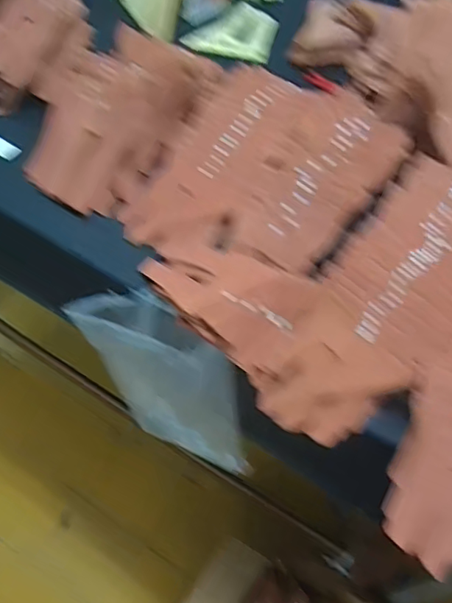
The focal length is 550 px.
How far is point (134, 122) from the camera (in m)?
0.868
